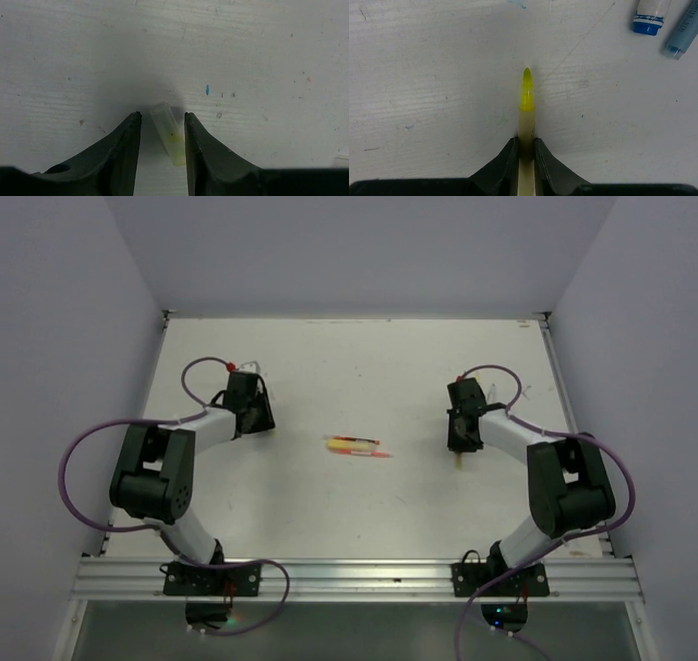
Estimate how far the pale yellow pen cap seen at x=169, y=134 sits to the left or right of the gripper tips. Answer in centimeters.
0.2 cm right
